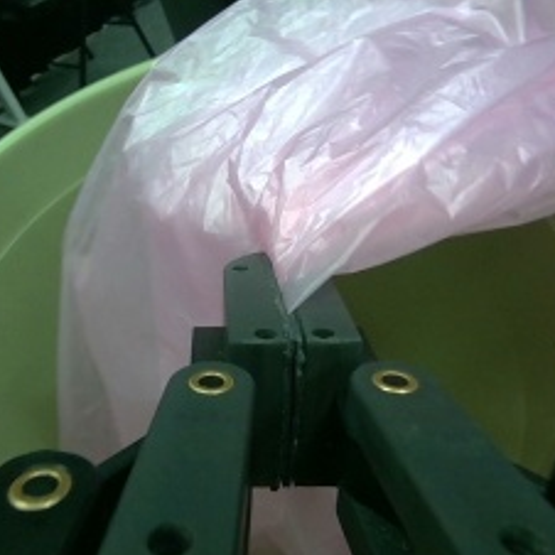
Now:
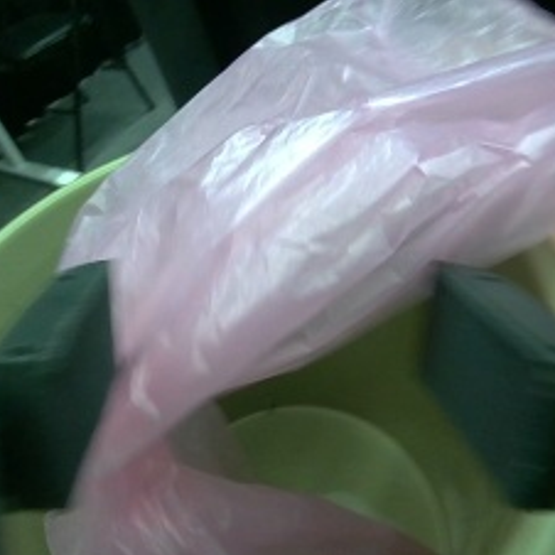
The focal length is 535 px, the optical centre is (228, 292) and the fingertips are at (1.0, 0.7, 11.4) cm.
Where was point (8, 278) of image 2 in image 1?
[17, 185]
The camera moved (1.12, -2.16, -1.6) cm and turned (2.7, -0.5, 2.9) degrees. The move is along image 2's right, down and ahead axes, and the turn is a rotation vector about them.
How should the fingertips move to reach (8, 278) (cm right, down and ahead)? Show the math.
Same point in image 1: (17, 185)
Lens distortion: small
With the camera's turn undone = (17, 185) rotated by (-2.7, 0.5, -2.9) degrees = (20, 222)
Disparity in y = 222 - 278 = -56 px
Pixels from centre = 222 - 292 = -70 px
Depth = (focal length * move down - pixels from centre * move ahead) / disparity = (535 * (-2.16) - (-70) * (-1.6)) / (-56) = (-1155.6 - 112) / (-56) = -1267.6 / (-56) = 22.6 cm
Right of the camera = (x - centre x) * depth / focal length = (8 - 228) * 22.6 / 535 = -9.3 cm
Down from the camera = (y - centre y) * depth / focal length = (278 - 292) * 22.6 / 535 = -0.6 cm
Offset = (right, down, depth) - fingertips = (-9.3, -0.6, 22.6) - (1.0, 0.7, 11.4) = (-10.3, -1.3, 11.2) cm
Would the fingertips close on that exact spot? no
